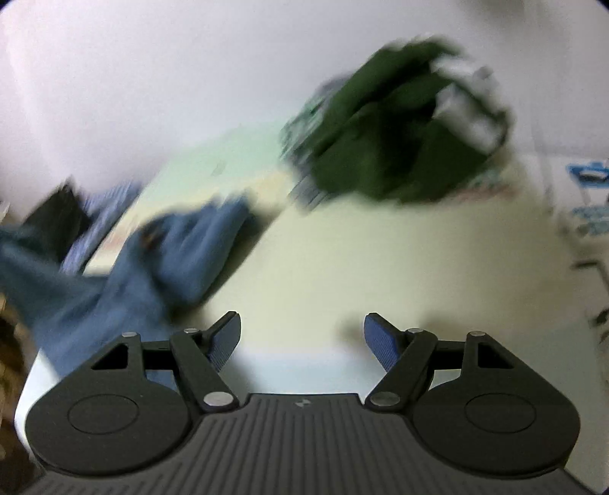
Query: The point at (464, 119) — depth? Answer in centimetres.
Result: 24.2 centimetres
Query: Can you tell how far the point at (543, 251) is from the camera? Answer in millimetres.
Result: 223 millimetres
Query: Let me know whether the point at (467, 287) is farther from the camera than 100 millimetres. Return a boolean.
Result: True
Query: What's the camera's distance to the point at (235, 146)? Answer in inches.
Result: 25.3 inches
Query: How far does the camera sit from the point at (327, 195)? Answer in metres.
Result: 0.375 metres
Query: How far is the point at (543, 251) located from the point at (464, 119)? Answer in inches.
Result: 6.5 inches
